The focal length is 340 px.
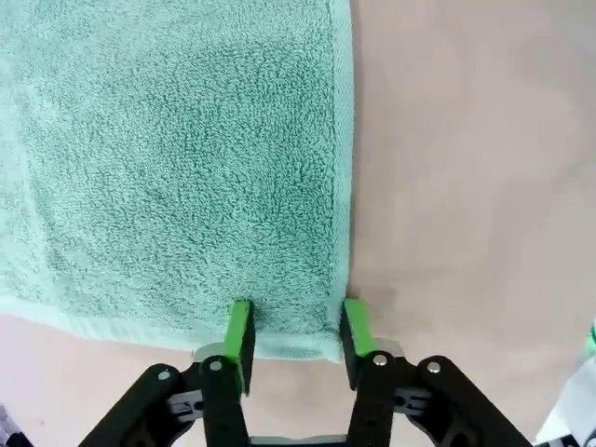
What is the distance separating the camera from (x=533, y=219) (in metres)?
0.127

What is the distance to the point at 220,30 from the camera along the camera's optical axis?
11.7cm

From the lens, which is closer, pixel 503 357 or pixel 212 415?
pixel 212 415

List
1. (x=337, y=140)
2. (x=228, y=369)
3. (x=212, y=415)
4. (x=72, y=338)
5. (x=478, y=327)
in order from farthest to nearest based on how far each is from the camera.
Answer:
(x=72, y=338) → (x=478, y=327) → (x=337, y=140) → (x=228, y=369) → (x=212, y=415)

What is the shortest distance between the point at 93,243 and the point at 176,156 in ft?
0.238

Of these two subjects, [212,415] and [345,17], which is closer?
[212,415]

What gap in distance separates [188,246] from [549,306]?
0.618ft

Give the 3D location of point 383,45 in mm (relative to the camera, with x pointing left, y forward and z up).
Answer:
(-33, 113, 70)

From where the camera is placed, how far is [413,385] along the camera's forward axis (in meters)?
0.095

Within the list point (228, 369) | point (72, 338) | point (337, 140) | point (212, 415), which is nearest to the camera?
point (212, 415)

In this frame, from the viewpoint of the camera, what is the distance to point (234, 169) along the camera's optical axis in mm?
136

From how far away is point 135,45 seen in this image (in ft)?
0.399

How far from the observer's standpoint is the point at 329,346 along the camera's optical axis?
16.2 centimetres

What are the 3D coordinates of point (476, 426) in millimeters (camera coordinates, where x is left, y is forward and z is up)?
(-47, 70, -52)

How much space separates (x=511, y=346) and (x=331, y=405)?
108mm

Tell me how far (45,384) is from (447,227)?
0.338 m

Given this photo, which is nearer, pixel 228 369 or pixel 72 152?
pixel 228 369

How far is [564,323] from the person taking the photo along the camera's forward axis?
143 millimetres

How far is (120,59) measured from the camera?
124mm

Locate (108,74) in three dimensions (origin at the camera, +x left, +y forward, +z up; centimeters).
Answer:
(8.7, 12.7, 7.2)

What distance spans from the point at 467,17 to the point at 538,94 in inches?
1.74

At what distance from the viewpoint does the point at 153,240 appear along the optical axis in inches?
6.03

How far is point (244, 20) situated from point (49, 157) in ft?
0.409
